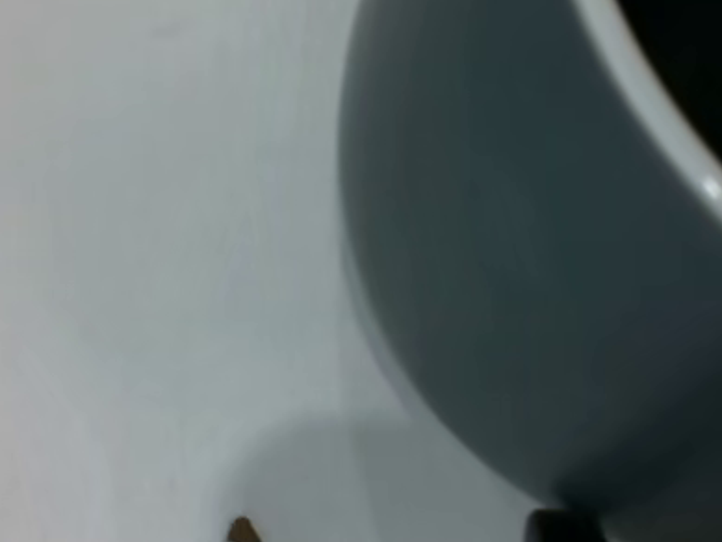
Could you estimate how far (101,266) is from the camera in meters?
0.143

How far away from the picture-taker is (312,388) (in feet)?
0.469

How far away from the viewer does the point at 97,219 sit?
14.4 centimetres

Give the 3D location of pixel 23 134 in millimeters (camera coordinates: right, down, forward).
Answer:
(-44, -18, 146)

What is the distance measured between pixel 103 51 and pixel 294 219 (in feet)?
0.112

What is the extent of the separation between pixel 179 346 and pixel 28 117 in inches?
1.41

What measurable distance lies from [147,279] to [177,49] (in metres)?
0.032

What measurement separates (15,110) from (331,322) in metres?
0.049

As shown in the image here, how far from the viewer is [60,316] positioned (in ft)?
0.462

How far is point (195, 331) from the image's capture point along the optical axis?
143 millimetres

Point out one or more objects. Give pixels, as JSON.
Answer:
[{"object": "cup", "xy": [574, 288]}]

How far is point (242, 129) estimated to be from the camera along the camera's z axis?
0.494ft

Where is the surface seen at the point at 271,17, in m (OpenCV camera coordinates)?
(-0.012, -0.035, 0.156)

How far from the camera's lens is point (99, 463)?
137 millimetres

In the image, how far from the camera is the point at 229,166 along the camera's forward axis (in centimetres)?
14.9
